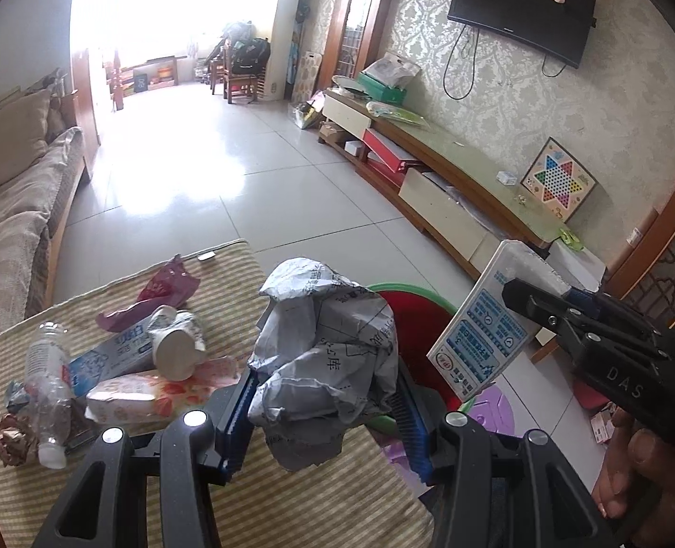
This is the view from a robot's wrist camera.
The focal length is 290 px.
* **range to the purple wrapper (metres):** 0.317
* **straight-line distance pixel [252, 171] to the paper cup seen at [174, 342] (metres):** 1.418
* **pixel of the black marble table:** No black marble table visible.
